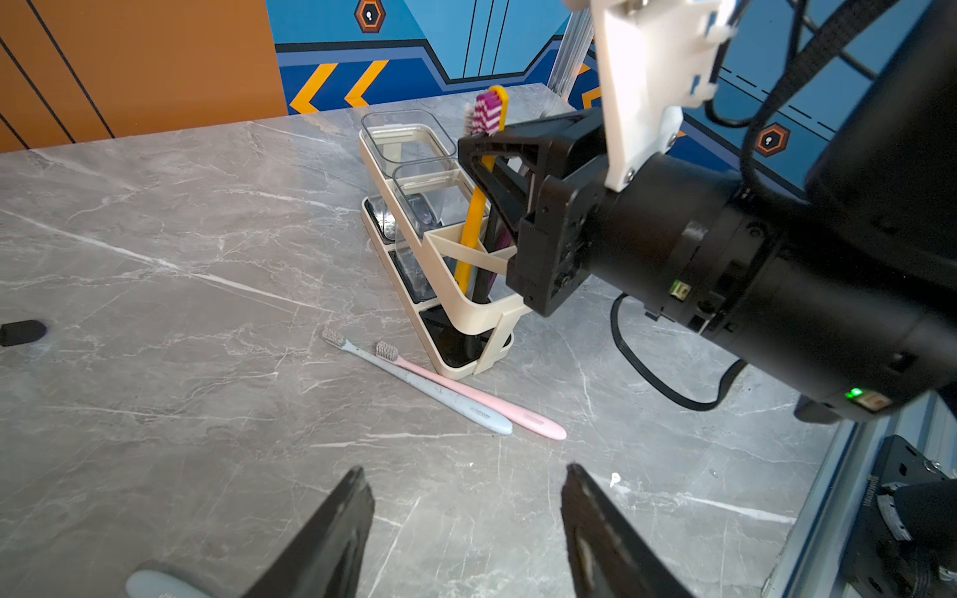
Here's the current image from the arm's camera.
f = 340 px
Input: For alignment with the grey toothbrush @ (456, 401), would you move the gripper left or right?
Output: left
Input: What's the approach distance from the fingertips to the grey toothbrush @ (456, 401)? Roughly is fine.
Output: 6 inches
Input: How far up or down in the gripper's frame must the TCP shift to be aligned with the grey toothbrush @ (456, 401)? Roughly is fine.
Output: down by 5 inches
